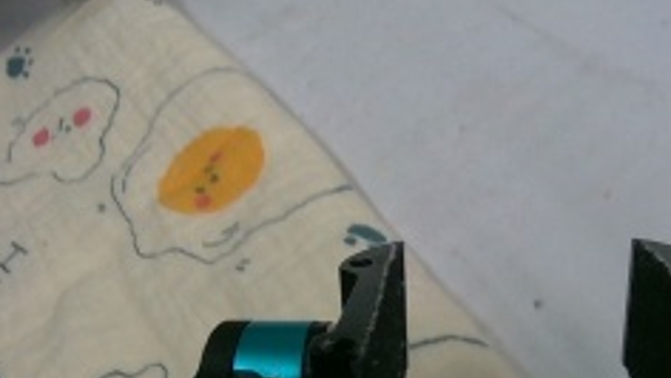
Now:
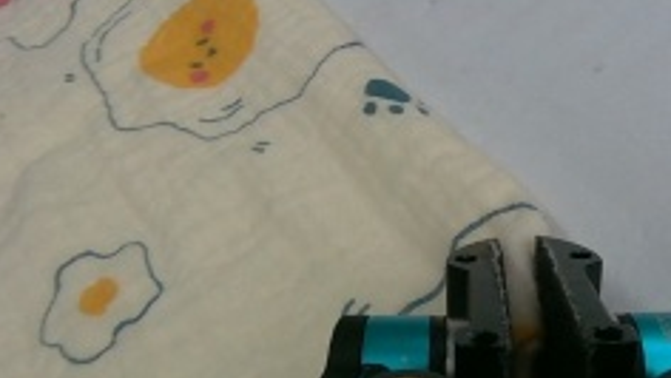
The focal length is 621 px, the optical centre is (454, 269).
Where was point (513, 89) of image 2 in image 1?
[534, 211]
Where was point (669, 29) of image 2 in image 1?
[668, 160]
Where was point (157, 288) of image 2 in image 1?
out of view
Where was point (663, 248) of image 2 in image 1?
hidden
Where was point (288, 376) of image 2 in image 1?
out of view
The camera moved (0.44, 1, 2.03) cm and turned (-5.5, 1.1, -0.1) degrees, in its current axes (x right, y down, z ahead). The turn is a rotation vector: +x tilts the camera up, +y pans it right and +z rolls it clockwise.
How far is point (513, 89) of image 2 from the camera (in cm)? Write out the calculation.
In image 1: (534, 211)
Lens distortion: small
Without the rotation = (534, 211) rotated by (5.5, -1.1, 0.1) degrees = (523, 150)
Disparity in y = 150 - 89 = 61 px
Pixels from centre = 150 - 269 = -119 px
Depth = (focal length * move down - pixels from centre * move ahead) / disparity = (621 * 1 - (-119) * 2.03) / 61 = (621 - (-241.57)) / 61 = 862.57 / 61 = 14.1 cm
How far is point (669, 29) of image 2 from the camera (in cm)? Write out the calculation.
In image 1: (668, 160)
Lens distortion: small
Without the rotation = (668, 160) rotated by (5.5, -1.1, 0.1) degrees = (659, 99)
Disparity in y = 99 - 29 = 70 px
Pixels from centre = 99 - 269 = -170 px
Depth = (focal length * move down - pixels from centre * move ahead) / disparity = (621 * 1 - (-170) * 2.03) / 70 = (621 - (-345.1)) / 70 = 966.1 / 70 = 13.8 cm
